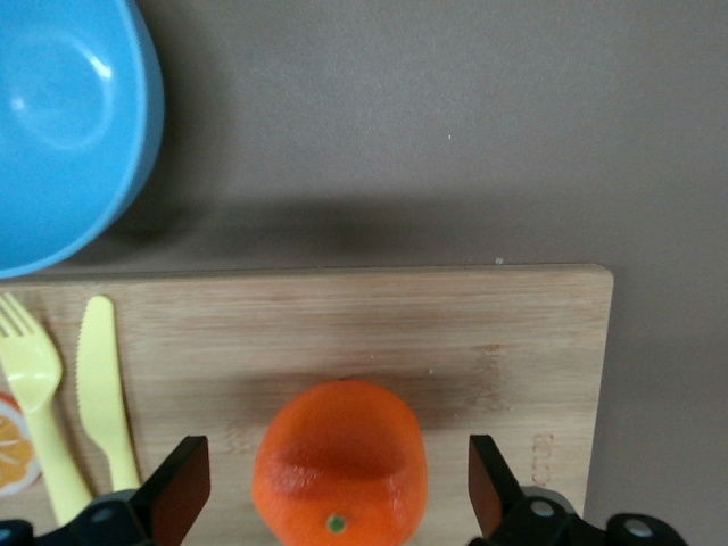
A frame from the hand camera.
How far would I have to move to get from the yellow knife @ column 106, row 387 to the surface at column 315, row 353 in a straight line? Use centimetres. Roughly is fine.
Around 10 cm, point to point.
